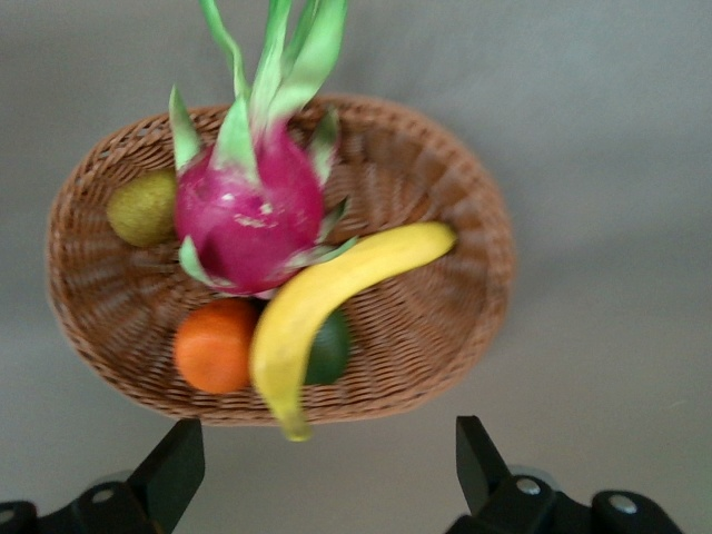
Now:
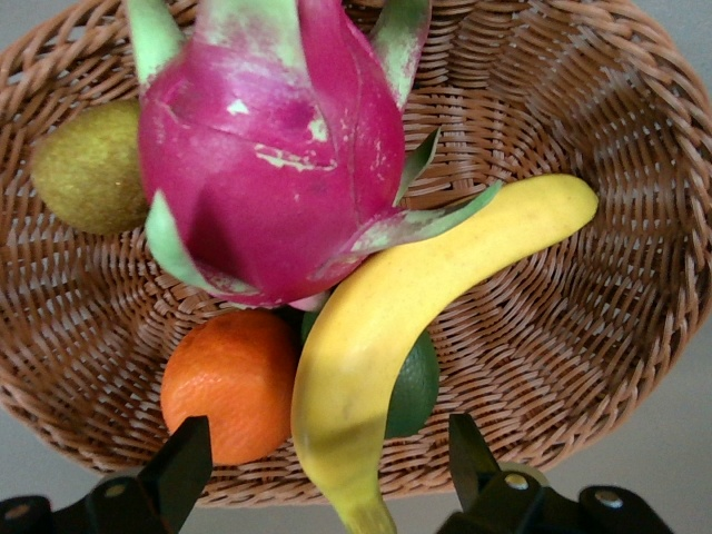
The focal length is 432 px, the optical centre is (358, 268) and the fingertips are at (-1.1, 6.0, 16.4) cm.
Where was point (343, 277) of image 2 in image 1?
[285, 280]
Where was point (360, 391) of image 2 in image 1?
[288, 344]
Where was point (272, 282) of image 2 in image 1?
[243, 281]
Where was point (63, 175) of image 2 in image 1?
[127, 213]
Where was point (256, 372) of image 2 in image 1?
[234, 335]
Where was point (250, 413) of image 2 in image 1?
[229, 360]
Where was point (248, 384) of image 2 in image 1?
[229, 342]
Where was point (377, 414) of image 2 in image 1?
[296, 356]
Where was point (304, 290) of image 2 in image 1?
[261, 287]
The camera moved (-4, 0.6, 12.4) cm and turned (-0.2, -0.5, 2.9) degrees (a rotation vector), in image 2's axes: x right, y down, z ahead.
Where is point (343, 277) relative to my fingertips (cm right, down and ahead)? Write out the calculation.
Same point in image 1: (285, 280)
Lens distortion: small
With the camera's turn undone = (285, 280) rotated by (0.2, 0.5, -2.9) degrees = (290, 282)
Disparity in x = 290 - 343 = -53 px
Pixels from centre = 290 - 358 = -68 px
Depth = (focal length * move right - pixels from centre * move ahead) / disparity = (432 * (-4) - (-68) * 12.4) / (-53) = (-1728 - (-843.2)) / (-53) = -884.8 / (-53) = 16.7 cm
Right of the camera = (x - centre x) * depth / focal length = (343 - 358) * 16.7 / 432 = -0.6 cm
Down from the camera = (y - centre y) * depth / focal length = (277 - 268) * 16.7 / 432 = 0.3 cm
From the fingertips = (right, down, depth) - fingertips = (-0.6, 0.3, 16.7) - (-1.1, 6.0, 16.4) = (0.5, -5.7, 0.3) cm
If I closed now, would that point be between the fingertips? no
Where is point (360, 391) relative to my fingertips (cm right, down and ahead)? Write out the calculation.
Same point in image 1: (288, 344)
Lens distortion: small
With the camera's turn undone = (288, 344) rotated by (0.2, 0.5, -2.9) degrees = (296, 346)
Disparity in x = 296 - 360 = -64 px
Pixels from centre = 296 - 358 = -62 px
Depth = (focal length * move right - pixels from centre * move ahead) / disparity = (432 * (-4) - (-62) * 12.4) / (-64) = (-1728 - (-768.8)) / (-64) = -959.2 / (-64) = 15.0 cm
Right of the camera = (x - centre x) * depth / focal length = (360 - 358) * 15.0 / 432 = 0.1 cm
Down from the camera = (y - centre y) * depth / focal length = (391 - 268) * 15.0 / 432 = 4.3 cm
From the fingertips = (right, down, depth) - fingertips = (0.1, 4.3, 15.0) - (-1.1, 6.0, 16.4) = (1.2, -1.7, -1.4) cm
If I closed now, would that point be between the fingertips? no
